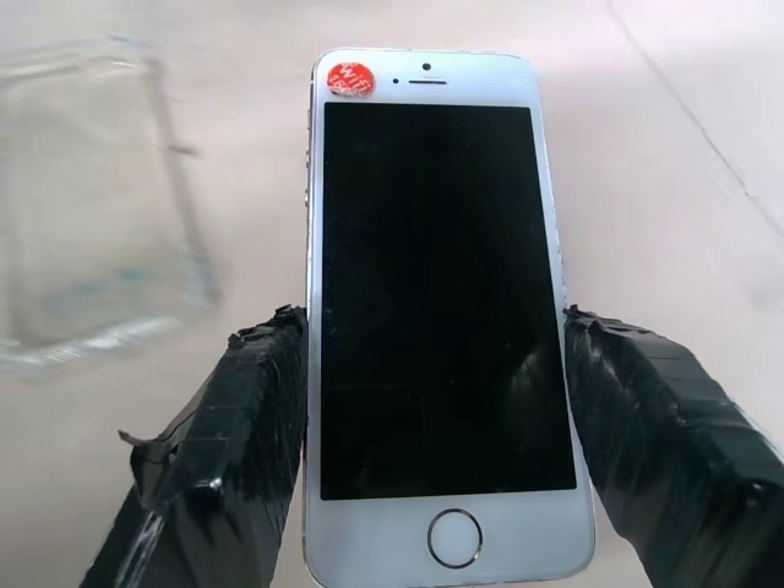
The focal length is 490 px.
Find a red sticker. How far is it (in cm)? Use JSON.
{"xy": [352, 76], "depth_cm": 11.8}
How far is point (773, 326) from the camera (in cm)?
16.1
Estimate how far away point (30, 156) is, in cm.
16.7
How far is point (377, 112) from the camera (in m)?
0.116
